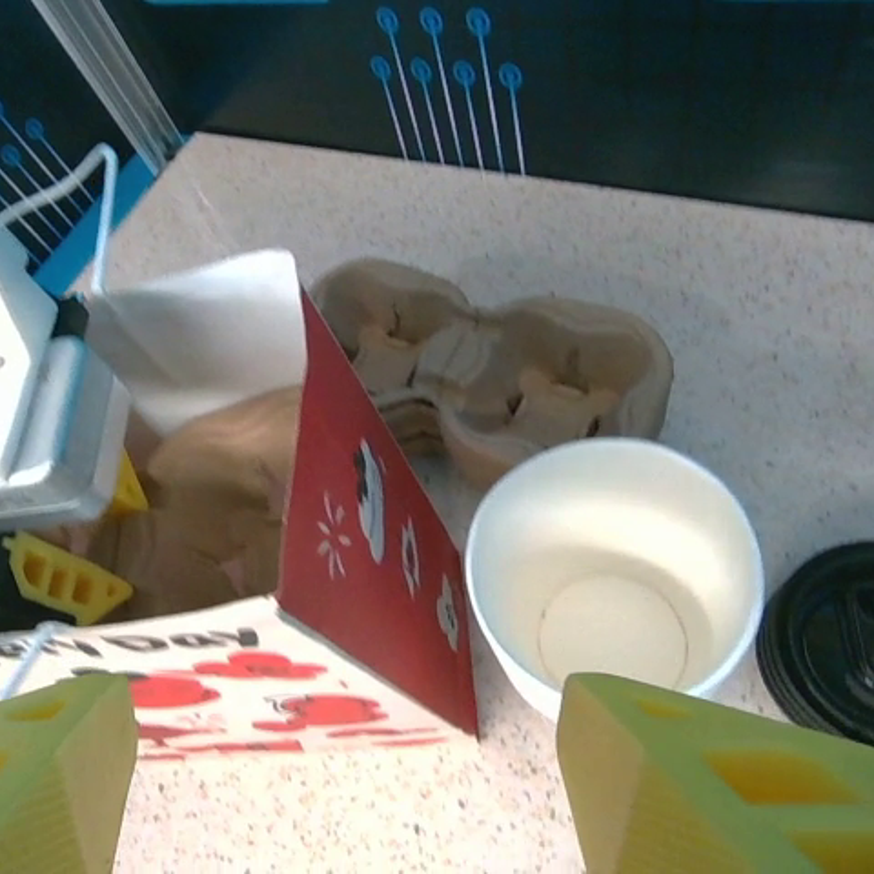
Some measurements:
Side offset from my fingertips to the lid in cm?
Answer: Just about 21.7 cm to the right.
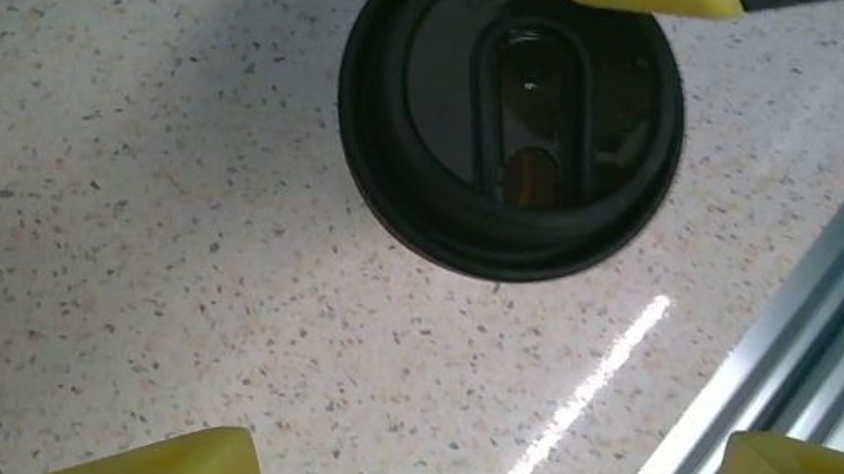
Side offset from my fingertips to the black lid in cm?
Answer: Just about 0.5 cm to the right.
